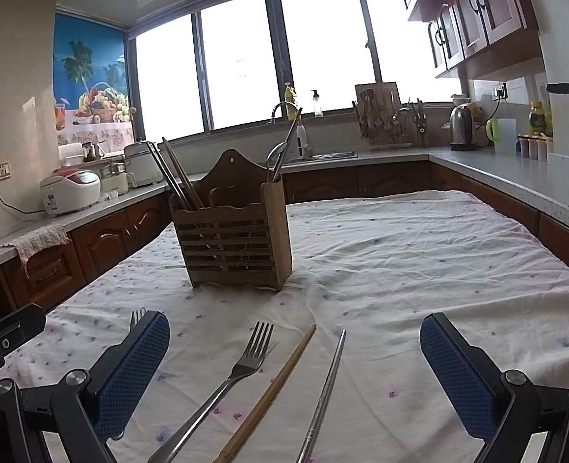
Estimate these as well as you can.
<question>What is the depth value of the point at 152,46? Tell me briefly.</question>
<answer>Roughly 2.057 m.</answer>
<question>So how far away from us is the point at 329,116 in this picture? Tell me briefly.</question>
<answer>Roughly 1.854 m.</answer>
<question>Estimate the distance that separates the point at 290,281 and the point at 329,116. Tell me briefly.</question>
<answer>Somewhere around 1.691 m.</answer>
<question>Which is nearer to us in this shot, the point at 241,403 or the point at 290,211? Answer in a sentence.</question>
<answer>The point at 241,403 is nearer.</answer>
